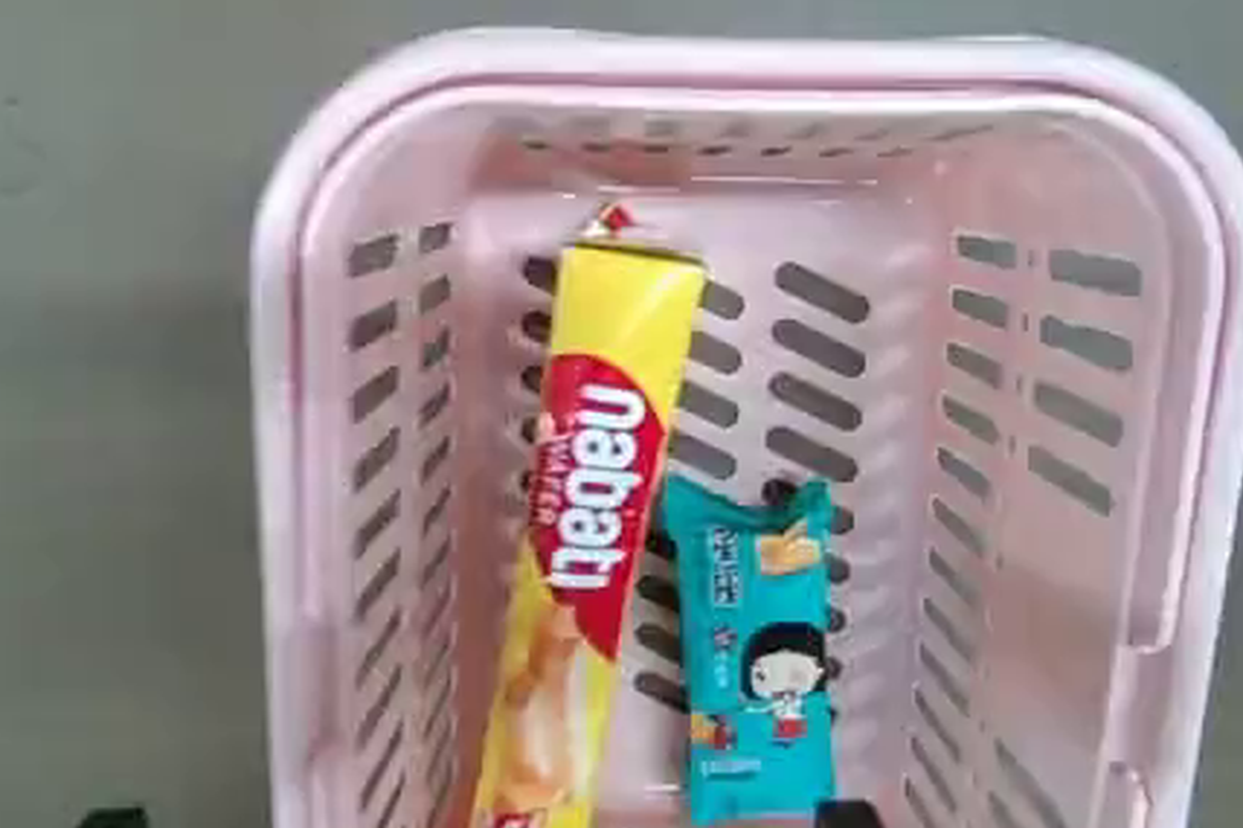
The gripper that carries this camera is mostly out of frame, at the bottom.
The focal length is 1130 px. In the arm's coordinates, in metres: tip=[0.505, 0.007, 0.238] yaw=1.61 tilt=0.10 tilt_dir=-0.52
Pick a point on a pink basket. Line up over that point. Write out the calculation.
Pink basket: pixel (306, 585)
Going straight down, the gripper lands at: (553, 519)
Error right in the image: about -0.050 m
Error up in the image: about 0.002 m
Image right, in the arm's axes = (cos(yaw), sin(yaw)) = (cos(1.61), sin(1.61)) = (-0.039, 0.999)
Image up, in the arm's axes = (-sin(yaw), cos(yaw)) = (-0.999, -0.039)
Move = error right * image right + error up * image up = -0.050 * (-0.039, 0.999) + 0.002 * (-0.999, -0.039) = (0.000, -0.050) m
Goal = tip + move = (0.505, 0.007) + (0.000, -0.050) = (0.505, -0.043) m
Distance to move = sqrt(0.000^2 + (-0.050)^2) = 0.050 m
Already lined up (within 0.02 m)? 0.050 >= 0.02, so no
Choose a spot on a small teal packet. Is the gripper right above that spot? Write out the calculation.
Small teal packet: pixel (759, 649)
Going straight down, the gripper lands at: (553, 519)
Error right in the image: about 0.062 m
Error up in the image: about -0.061 m
Image right, in the arm's axes = (cos(yaw), sin(yaw)) = (cos(1.61), sin(1.61)) = (-0.039, 0.999)
Image up, in the arm's axes = (-sin(yaw), cos(yaw)) = (-0.999, -0.039)
Move = error right * image right + error up * image up = 0.062 * (-0.039, 0.999) + (-0.061) * (-0.999, -0.039) = (0.059, 0.064) m
Goal = tip + move = (0.505, 0.007) + (0.059, 0.064) = (0.564, 0.071) m
Distance to move = sqrt(0.059^2 + 0.064^2) = 0.087 m
Lined up (within 0.02 m)? 0.087 >= 0.02, so no
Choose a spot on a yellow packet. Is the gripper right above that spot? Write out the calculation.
Yellow packet: pixel (579, 562)
Going straight down, the gripper lands at: (553, 519)
Error right in the image: about 0.007 m
Error up in the image: about -0.011 m
Image right, in the arm's axes = (cos(yaw), sin(yaw)) = (cos(1.61), sin(1.61)) = (-0.039, 0.999)
Image up, in the arm's axes = (-sin(yaw), cos(yaw)) = (-0.999, -0.039)
Move = error right * image right + error up * image up = 0.007 * (-0.039, 0.999) + (-0.011) * (-0.999, -0.039) = (0.011, 0.007) m
Goal = tip + move = (0.505, 0.007) + (0.011, 0.007) = (0.516, 0.014) m
Distance to move = sqrt(0.011^2 + 0.007^2) = 0.013 m
Lined up (within 0.02 m)? 0.013 < 0.02, so yes
